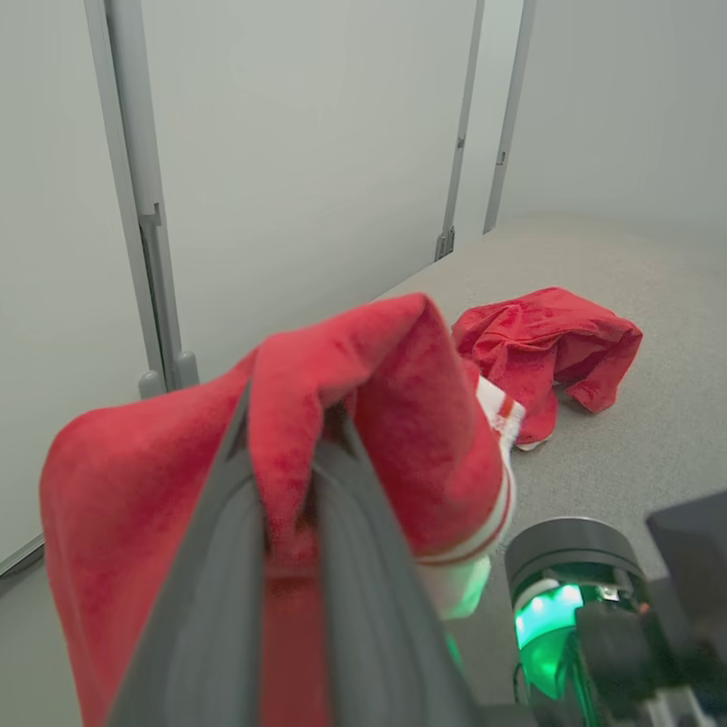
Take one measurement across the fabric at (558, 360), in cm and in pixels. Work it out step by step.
True size ≈ 12.5 cm
Edge pixels: (524, 296), (583, 406)
Size in pixels = √((583 - 524)² + (406 - 296)²) = 125 px
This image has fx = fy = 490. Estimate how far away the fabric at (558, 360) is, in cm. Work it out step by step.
Depth = focal length × true size / size in pixels = 490 × 12.5 / 125 = 49.0 cm
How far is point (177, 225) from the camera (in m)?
0.759
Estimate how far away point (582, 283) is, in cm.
79.1
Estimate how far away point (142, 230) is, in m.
0.717
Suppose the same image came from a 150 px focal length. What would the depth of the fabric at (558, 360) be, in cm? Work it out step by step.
Depth = focal length × true size / size in pixels = 150 × 12.5 / 125 = 15.0 cm
